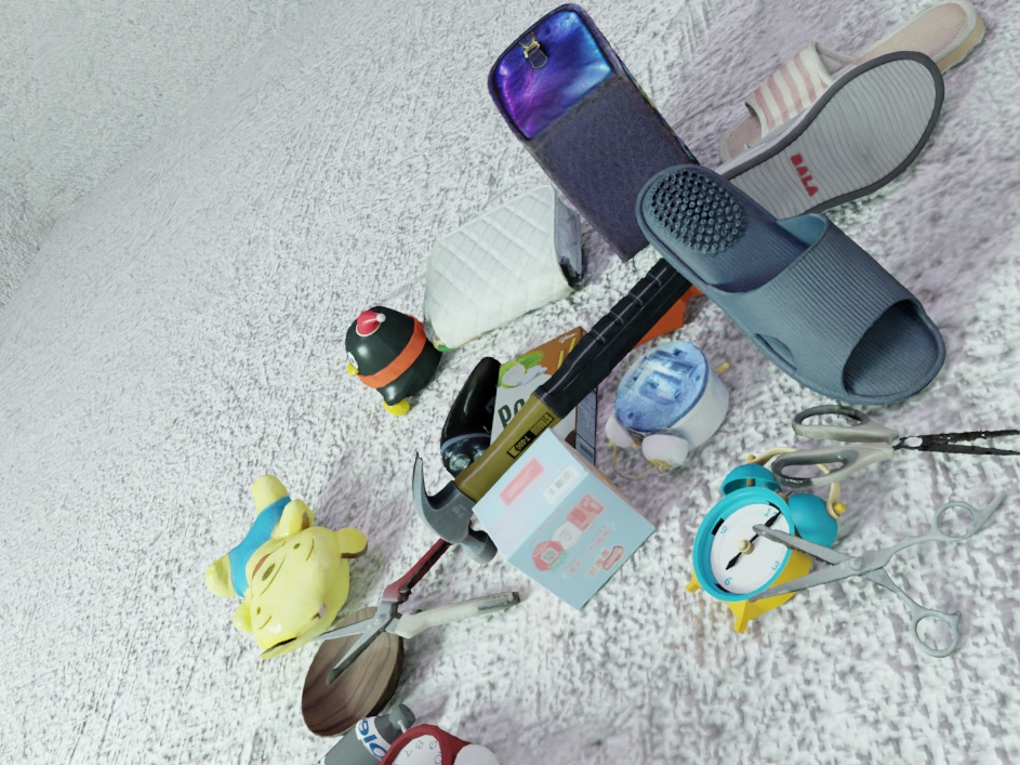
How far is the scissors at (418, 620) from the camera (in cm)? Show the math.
Edges: (326, 675), (518, 593)
Real size across the line of sight ≈ 18.2 cm
Apparent size = √((518 - 326)² + (675 - 593)²) = 209 px
Focal length ≈ 990 px
Distance = focal length · real size / apparent size = 990 · 18.2 / 209 = 86.2 cm
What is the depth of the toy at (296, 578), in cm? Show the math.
Edges: (329, 528), (261, 657)
Real size across the line of sight ≈ 14.9 cm
Apparent size = √((329 - 261)² + (657 - 528)²) = 146 px
Distance = focal length · real size / apparent size = 990 · 14.9 / 146 = 101.0 cm
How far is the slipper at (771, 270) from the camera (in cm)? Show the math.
Edges: (665, 169), (913, 395)
Real size across the line of sight ≈ 24.4 cm
Apparent size = √((913 - 665)² + (395 - 169)²) = 336 px
Distance = focal length · real size / apparent size = 990 · 24.4 / 336 = 71.9 cm
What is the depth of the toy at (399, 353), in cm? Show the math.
Edges: (355, 318), (425, 386)
Real size across the line of sight ≈ 10.9 cm
Apparent size = √((425 - 355)² + (386 - 318)²) = 98 px
Distance = focal length · real size / apparent size = 990 · 10.9 / 98 = 110.1 cm
